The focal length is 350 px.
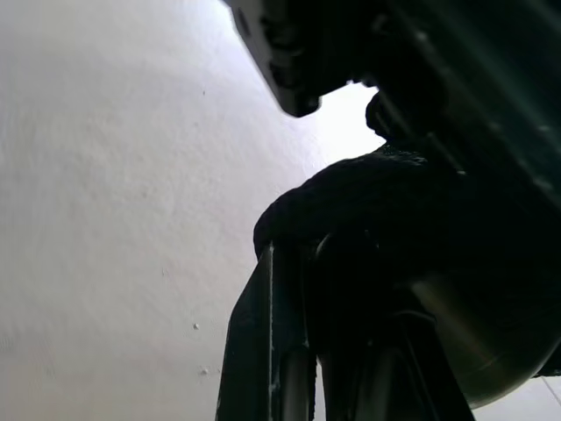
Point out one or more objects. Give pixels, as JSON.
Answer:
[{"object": "metal cup", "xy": [491, 346]}]

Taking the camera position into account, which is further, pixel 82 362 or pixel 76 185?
pixel 76 185

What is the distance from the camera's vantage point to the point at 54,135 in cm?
19.7

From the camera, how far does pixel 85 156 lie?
0.19 meters

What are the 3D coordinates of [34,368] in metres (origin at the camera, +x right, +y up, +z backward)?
(-0.083, -0.055, -0.117)

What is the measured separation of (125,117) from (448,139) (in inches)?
8.51

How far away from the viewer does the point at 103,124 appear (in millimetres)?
217

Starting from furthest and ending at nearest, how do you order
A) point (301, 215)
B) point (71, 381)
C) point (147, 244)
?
point (147, 244), point (71, 381), point (301, 215)

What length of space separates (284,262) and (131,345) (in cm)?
9.3

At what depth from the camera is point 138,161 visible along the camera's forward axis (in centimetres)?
20.4

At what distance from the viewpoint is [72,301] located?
13.7cm

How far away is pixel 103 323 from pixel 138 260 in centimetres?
3.3

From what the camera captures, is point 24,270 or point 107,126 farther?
point 107,126

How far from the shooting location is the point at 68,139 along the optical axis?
0.20m

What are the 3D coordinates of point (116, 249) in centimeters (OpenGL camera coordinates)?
(-7.5, -1.9, -15.9)

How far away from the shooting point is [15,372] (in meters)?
0.12

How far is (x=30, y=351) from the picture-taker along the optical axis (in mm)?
120

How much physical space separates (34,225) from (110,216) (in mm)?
32
